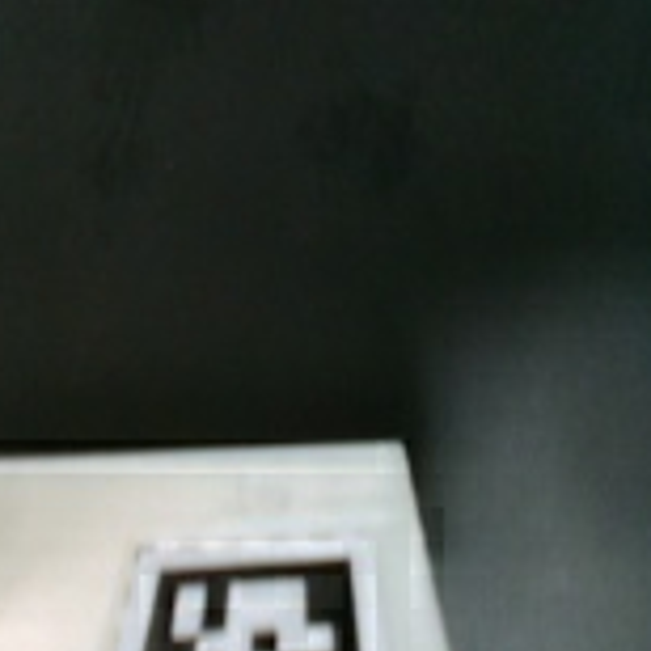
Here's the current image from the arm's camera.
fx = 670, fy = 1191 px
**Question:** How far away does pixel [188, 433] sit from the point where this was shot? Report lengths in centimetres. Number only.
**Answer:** 9.4

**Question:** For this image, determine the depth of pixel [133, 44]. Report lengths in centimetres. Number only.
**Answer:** 8.5

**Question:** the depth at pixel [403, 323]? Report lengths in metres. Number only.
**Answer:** 0.093

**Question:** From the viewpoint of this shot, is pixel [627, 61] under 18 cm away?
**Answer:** yes

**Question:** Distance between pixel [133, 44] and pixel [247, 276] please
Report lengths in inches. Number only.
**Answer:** 0.9

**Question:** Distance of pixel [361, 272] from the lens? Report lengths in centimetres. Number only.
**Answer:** 9.1

